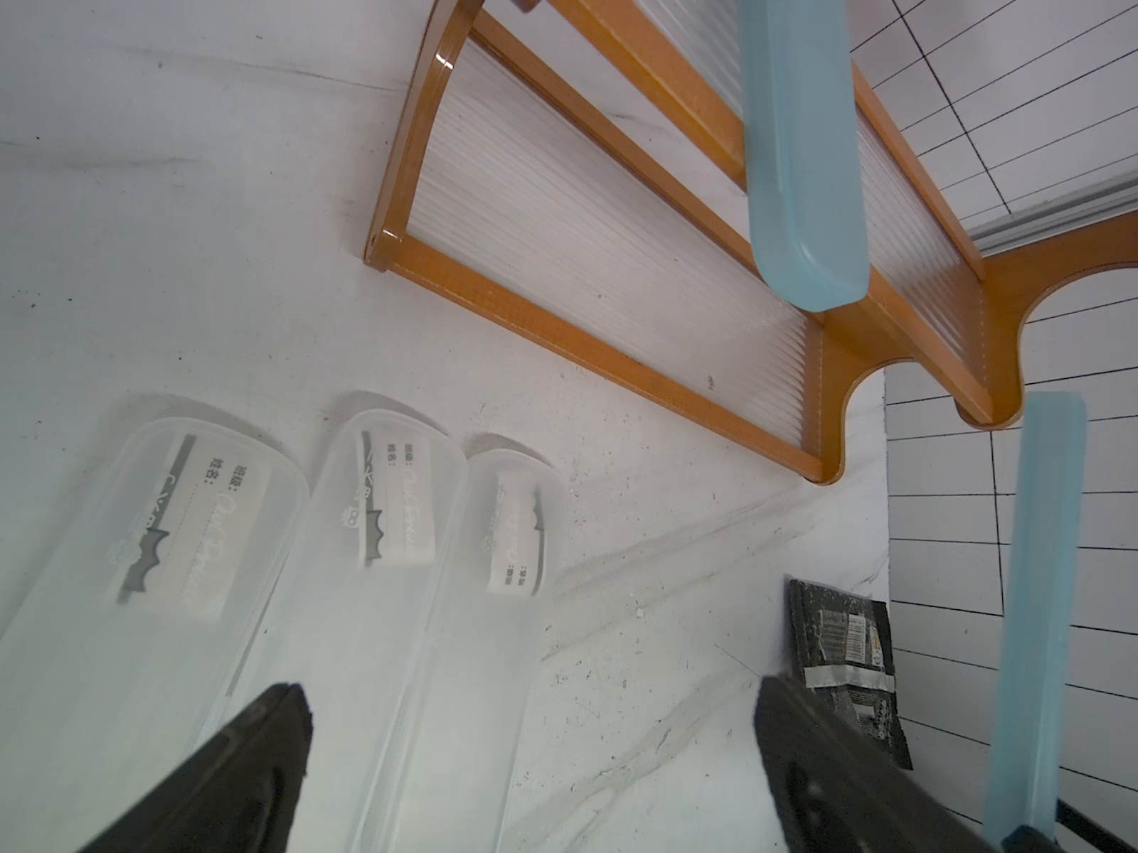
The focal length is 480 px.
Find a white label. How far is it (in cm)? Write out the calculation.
Pixel: (516, 537)
Edge pixels: (489, 533), (541, 536)
Span in pixels = √((541 − 489)² + (536 − 533)²) = 52 px
Actual span ≈ 3.2 cm
Distance from the camera = focal length × actual span / span in pixels = 480 × 3.2 / 52 = 29.5 cm
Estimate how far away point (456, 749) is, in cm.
27.0
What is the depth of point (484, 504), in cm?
29.5
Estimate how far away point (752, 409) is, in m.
0.455
